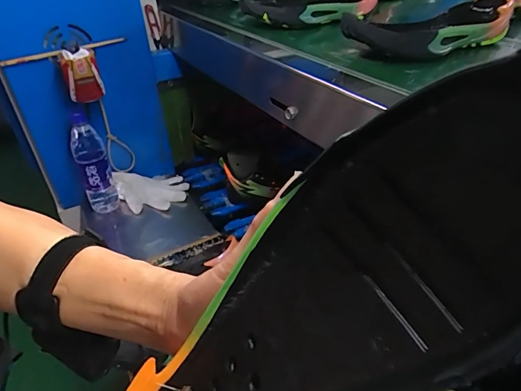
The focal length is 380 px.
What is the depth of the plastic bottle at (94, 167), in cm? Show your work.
Edges: (74, 109), (108, 213)
True span ≈ 23.4 cm
Span in the image = √((108 − 74)² + (213 − 109)²) = 109 px
Distance = focal length × true span / span in the image = 380 × 23.4 / 109 = 81.6 cm
